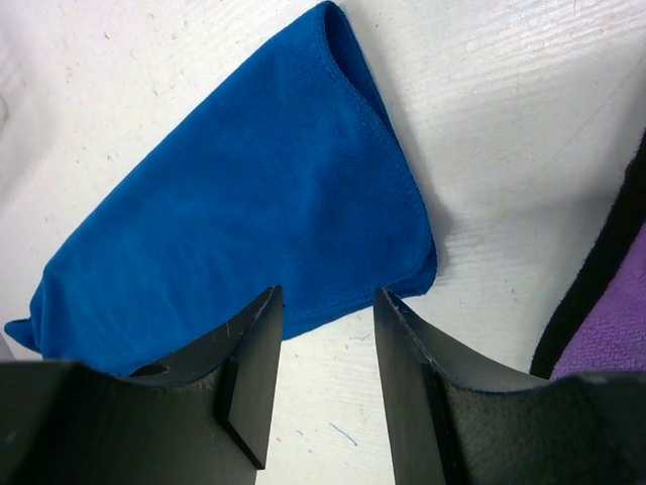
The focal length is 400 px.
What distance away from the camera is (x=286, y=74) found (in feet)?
0.632

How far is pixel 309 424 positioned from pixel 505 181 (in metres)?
0.229

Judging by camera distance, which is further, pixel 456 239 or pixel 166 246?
pixel 166 246

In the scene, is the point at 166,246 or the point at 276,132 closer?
the point at 276,132

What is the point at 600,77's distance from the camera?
0.139 metres

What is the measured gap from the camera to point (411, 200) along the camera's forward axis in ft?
0.620

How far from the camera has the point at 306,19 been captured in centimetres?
17.6

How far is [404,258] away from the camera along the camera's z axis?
20.0 cm

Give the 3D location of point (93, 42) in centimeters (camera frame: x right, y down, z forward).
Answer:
(-16.4, -14.2, 27.1)

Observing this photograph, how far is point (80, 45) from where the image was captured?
0.280m

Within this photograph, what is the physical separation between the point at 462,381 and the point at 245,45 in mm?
204

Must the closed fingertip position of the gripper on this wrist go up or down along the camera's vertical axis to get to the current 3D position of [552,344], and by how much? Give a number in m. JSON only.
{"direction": "down", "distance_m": 0.021}

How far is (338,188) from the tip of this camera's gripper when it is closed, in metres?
0.073

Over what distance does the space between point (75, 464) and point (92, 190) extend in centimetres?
36.2

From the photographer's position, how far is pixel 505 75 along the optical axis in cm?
15.3

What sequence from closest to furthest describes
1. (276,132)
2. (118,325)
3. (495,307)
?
(495,307)
(276,132)
(118,325)

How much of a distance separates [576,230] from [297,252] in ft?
0.467

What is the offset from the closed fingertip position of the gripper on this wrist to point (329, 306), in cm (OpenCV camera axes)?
(0.0, 1.7, 9.0)

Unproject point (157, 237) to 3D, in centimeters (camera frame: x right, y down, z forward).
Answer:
(-13.3, -0.8, 30.4)

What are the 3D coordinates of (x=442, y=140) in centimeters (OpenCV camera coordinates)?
(4.9, -4.8, 17.5)

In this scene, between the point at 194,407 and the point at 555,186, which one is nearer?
the point at 194,407

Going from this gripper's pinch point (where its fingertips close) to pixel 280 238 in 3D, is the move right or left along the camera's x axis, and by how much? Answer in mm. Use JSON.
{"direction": "left", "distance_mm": 29}

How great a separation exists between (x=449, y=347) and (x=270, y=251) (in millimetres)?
172

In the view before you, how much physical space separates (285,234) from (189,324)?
14.4 cm

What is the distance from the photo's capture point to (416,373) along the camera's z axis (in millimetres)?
78

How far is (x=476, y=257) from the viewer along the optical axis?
0.185m

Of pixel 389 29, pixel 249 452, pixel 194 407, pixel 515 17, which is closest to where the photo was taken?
pixel 194 407
